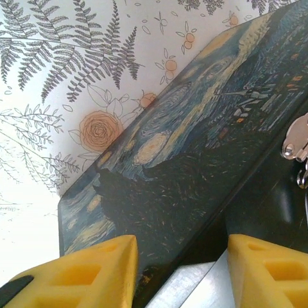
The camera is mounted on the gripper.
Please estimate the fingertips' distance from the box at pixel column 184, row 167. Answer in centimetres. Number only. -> 4.2
